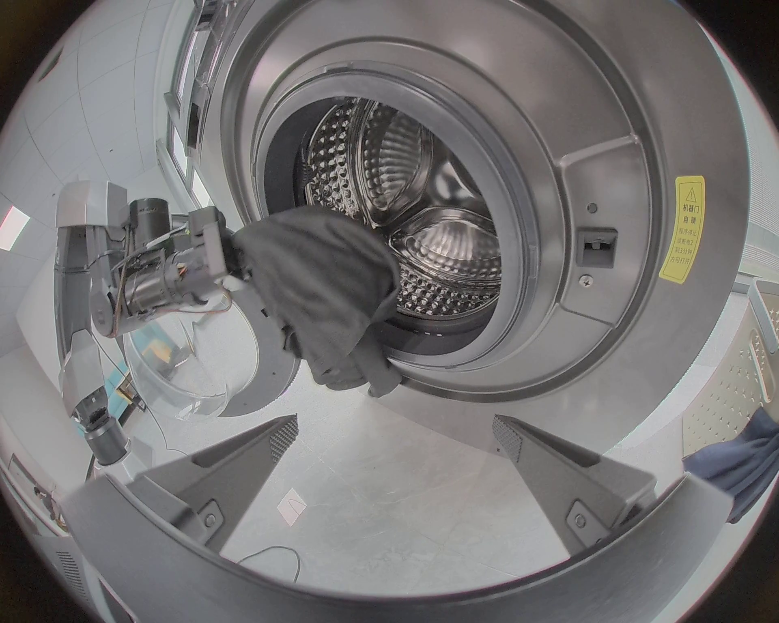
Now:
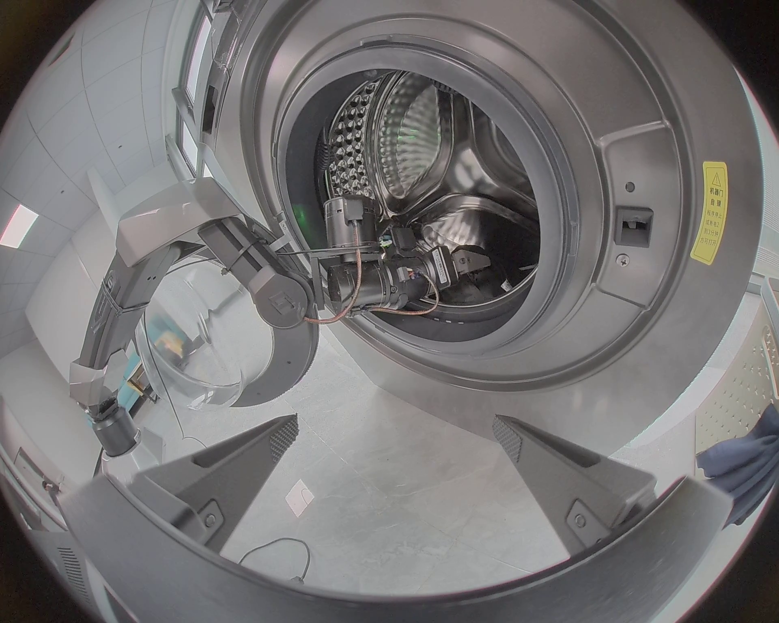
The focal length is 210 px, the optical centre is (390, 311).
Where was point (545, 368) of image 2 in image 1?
[517, 381]
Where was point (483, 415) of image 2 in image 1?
[465, 424]
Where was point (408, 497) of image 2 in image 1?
[395, 504]
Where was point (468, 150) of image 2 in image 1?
[447, 163]
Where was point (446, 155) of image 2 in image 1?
[427, 167]
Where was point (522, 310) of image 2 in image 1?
[490, 327]
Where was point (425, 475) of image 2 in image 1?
[411, 483]
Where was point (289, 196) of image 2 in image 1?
[270, 213]
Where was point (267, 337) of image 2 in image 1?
[252, 348]
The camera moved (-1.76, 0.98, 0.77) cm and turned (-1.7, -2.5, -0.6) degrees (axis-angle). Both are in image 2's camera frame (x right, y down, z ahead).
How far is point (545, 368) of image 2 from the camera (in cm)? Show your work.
Same point in image 1: (517, 381)
Lens distortion: too large to triangulate
Depth ≈ 17.5 cm
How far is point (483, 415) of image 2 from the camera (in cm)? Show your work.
Same point in image 1: (465, 424)
Lens distortion: too large to triangulate
Depth ≈ 32.1 cm
